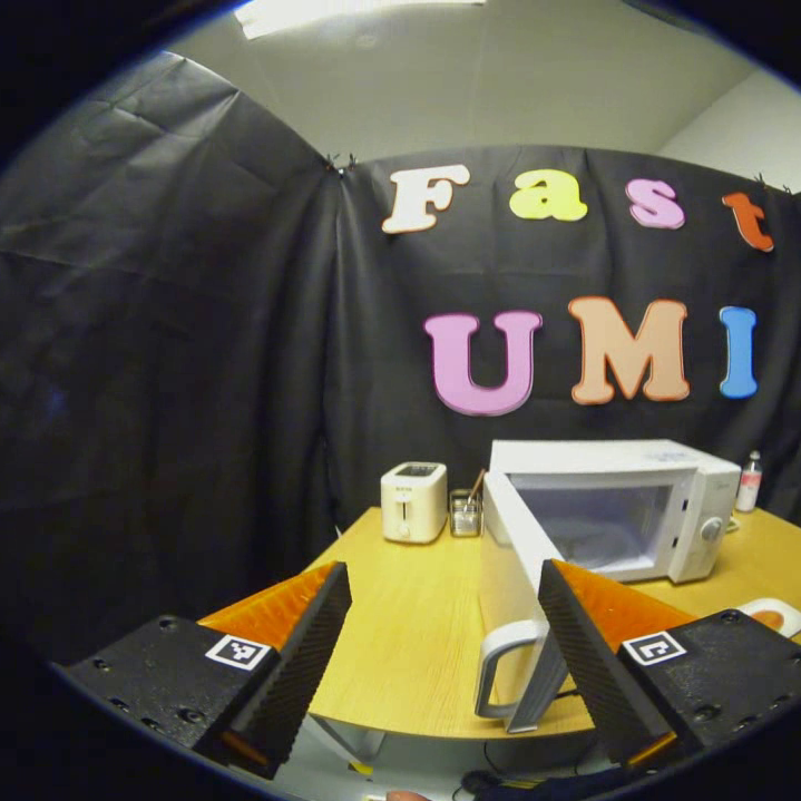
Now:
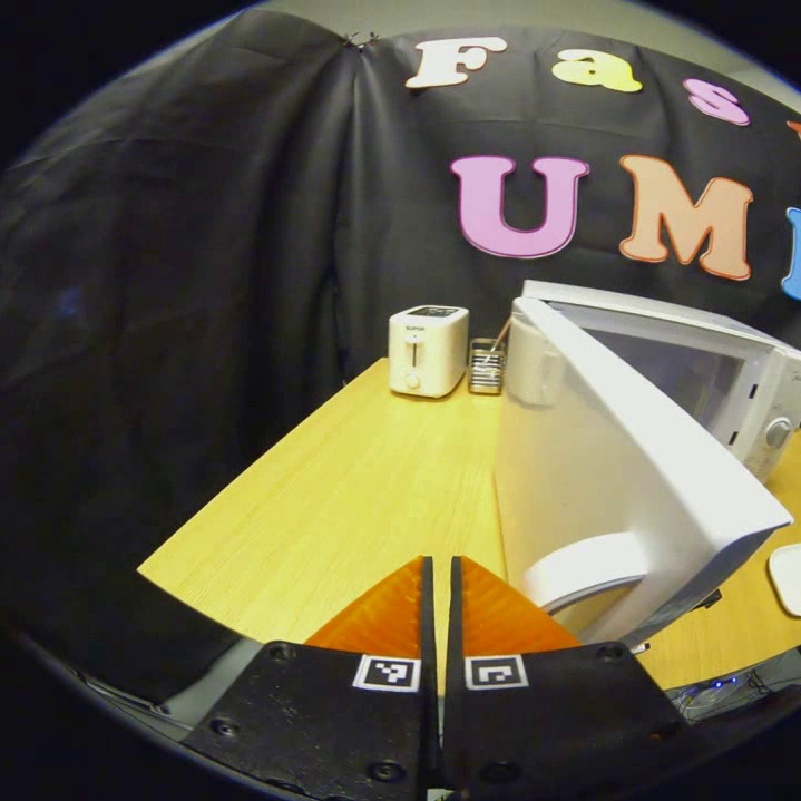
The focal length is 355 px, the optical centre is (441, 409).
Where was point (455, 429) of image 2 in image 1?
[443, 566]
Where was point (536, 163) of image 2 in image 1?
[497, 319]
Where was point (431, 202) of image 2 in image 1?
[408, 362]
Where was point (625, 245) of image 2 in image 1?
[576, 392]
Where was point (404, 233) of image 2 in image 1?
[386, 393]
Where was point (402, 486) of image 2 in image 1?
[408, 618]
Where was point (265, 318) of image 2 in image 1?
[268, 469]
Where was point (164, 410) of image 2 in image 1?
[185, 547]
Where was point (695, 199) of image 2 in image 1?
[635, 331]
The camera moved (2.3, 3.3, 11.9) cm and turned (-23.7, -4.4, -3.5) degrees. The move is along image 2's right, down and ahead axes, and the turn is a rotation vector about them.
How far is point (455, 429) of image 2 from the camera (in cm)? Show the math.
In image 1: (443, 566)
Lens distortion: too large to triangulate
Depth by eye ≈ 55.2 cm
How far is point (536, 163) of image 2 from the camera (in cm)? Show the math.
In image 1: (497, 319)
Lens distortion: too large to triangulate
Depth by eye ≈ 57.6 cm
